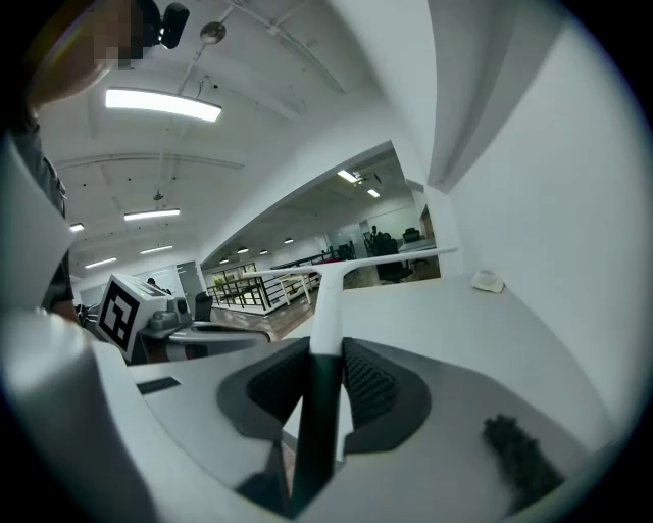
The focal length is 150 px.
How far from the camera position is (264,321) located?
10.022ft

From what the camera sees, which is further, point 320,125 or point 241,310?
point 241,310

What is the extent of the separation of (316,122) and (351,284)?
3.652m

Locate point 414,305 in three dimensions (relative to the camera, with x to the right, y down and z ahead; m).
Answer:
(0.398, 0.194, 0.664)

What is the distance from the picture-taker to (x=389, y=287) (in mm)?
1022

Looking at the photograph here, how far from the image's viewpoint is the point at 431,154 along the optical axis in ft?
2.275

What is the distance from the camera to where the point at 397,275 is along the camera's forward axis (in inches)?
95.35

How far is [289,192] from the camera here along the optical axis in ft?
7.427

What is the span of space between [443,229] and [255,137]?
10.854 feet

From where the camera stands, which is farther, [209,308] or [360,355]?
[209,308]

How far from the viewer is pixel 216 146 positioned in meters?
2.006

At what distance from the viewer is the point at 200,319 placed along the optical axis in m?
2.110

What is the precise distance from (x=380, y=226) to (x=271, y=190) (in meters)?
4.047

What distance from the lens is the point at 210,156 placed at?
84.78 inches

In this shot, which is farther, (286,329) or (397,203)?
(397,203)

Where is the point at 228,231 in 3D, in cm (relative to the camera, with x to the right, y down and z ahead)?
(-269.3, -88.0, 356.1)

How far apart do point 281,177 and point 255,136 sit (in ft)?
3.408
